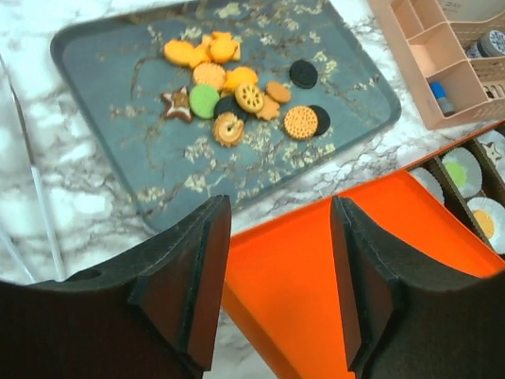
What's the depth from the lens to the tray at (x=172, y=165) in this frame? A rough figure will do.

roughly 45 centimeters

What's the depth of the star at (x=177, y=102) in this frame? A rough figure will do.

roughly 47 centimeters

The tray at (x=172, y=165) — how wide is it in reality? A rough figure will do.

roughly 30 centimeters

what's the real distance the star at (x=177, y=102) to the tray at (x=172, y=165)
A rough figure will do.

roughly 8 centimeters

